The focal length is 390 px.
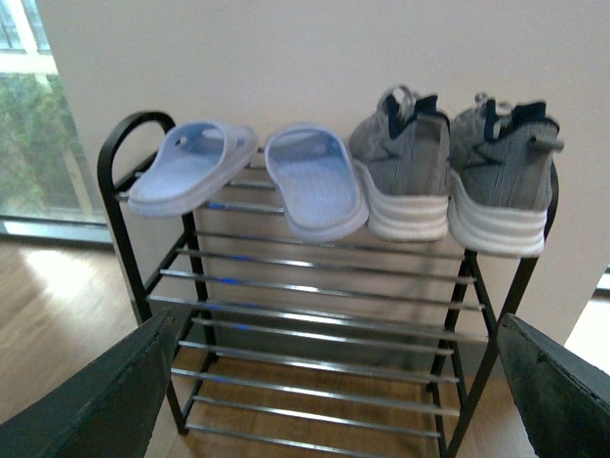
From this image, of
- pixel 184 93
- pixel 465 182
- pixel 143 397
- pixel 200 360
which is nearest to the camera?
pixel 143 397

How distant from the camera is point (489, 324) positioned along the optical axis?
51.4 cm

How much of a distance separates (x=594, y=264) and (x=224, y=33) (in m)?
0.646

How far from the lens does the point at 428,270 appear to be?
0.683 metres

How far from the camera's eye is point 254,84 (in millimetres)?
537

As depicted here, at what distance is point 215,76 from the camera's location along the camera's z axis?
54.0 cm

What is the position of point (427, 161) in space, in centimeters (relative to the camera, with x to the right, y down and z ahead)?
(10.8, -6.0, 34.6)

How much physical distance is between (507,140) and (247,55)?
0.353 meters

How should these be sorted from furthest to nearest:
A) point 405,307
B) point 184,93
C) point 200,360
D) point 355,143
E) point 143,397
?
1. point 200,360
2. point 405,307
3. point 184,93
4. point 355,143
5. point 143,397

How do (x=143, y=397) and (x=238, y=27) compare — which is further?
(x=238, y=27)

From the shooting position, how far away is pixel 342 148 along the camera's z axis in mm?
438

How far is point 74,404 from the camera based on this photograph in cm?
6.5

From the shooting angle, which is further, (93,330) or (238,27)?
(93,330)

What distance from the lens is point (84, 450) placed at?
6.4 centimetres

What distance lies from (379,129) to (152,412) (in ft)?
1.167

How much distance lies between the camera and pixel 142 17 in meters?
0.516

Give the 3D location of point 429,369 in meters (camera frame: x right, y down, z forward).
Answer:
(0.253, 0.285, 0.780)

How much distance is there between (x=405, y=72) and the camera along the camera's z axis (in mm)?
504

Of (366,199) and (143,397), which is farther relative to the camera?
(366,199)

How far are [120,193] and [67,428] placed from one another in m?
0.436

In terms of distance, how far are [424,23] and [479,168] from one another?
0.778ft

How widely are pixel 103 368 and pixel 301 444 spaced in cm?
78.7

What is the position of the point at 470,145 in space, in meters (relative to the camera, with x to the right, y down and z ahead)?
(0.149, -0.074, 0.348)
